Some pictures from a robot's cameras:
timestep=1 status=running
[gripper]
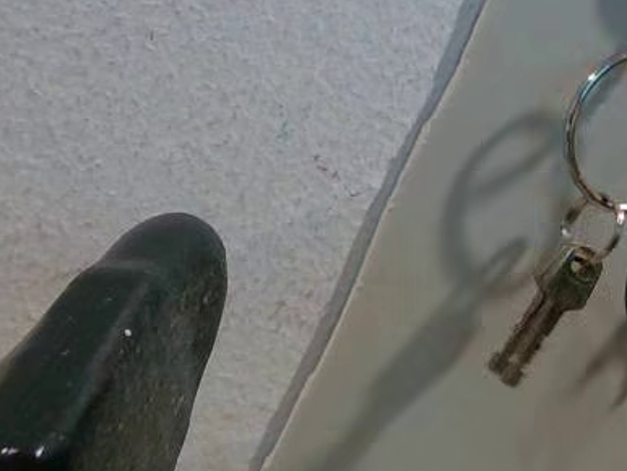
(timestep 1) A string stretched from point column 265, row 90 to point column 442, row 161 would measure 4.8 centimetres.
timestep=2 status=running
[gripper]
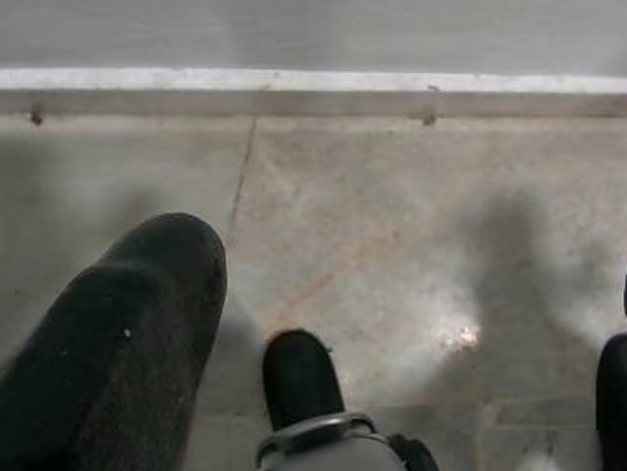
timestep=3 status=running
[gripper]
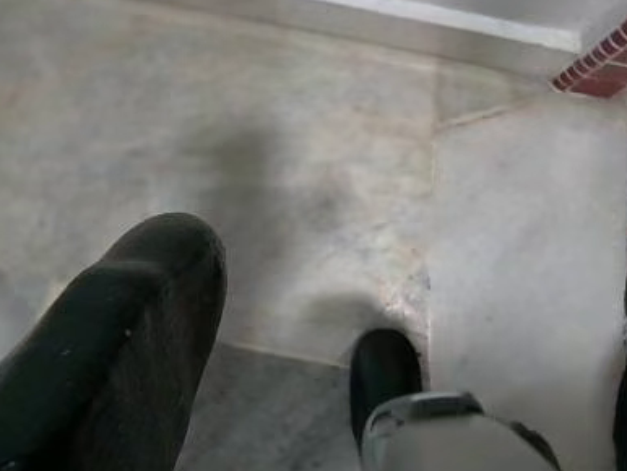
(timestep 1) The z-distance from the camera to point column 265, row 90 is 15.0 centimetres.
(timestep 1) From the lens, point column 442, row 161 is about 16.5 centimetres away.
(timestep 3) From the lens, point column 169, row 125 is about 68.0 centimetres away.
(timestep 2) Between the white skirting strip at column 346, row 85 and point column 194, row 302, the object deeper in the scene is the white skirting strip at column 346, row 85.
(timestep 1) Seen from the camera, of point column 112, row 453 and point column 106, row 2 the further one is point column 106, row 2.
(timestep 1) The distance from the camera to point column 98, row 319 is 7.2 centimetres.
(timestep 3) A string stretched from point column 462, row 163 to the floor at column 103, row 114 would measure 36.6 centimetres.
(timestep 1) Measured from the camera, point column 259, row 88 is 14.9 centimetres away.
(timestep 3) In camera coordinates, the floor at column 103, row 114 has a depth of 68.3 centimetres.
